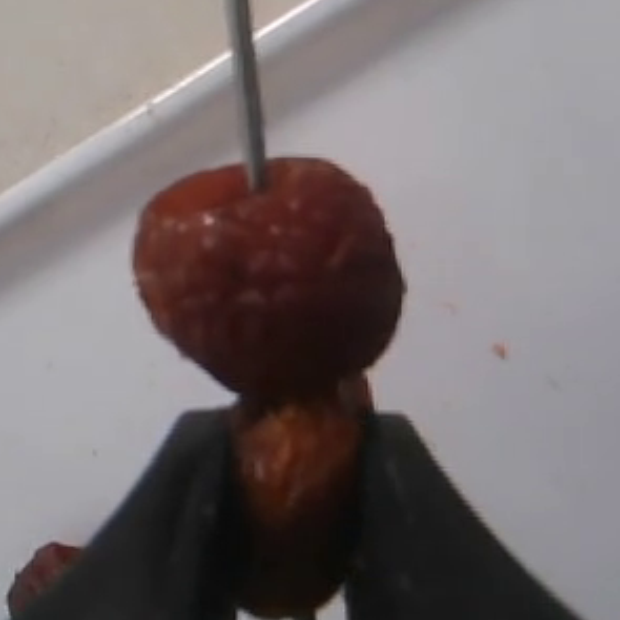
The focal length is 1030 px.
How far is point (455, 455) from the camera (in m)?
0.24
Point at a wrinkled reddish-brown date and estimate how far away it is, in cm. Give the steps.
Pixel: (274, 284)
Edges: (148, 307), (394, 252)
Span in pixels = sqrt((394 - 148)^2 + (307 - 252)^2) = 252 px
Actual span: about 2.7 cm
Distance = focal length * actual span / span in pixels = 1030 * 2.7 / 252 = 11.0 cm
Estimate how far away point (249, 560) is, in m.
0.11
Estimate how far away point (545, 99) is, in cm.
23.3
